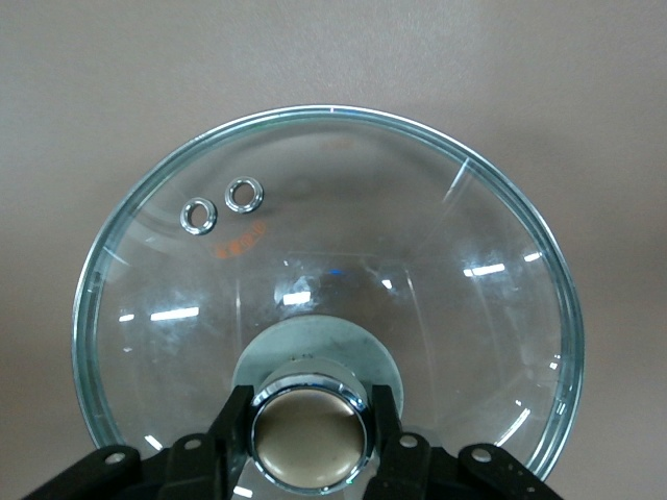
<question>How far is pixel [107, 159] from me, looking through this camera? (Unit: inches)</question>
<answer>approximately 8.7 inches</answer>
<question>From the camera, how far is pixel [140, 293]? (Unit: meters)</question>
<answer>approximately 0.210 meters</answer>
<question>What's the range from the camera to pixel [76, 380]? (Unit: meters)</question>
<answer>approximately 0.193 meters</answer>
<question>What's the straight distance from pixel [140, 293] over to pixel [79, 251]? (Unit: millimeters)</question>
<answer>approximately 62 millimeters</answer>
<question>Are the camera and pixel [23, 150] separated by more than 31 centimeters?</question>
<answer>no</answer>
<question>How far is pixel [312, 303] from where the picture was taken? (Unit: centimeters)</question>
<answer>approximately 22.7 centimeters</answer>
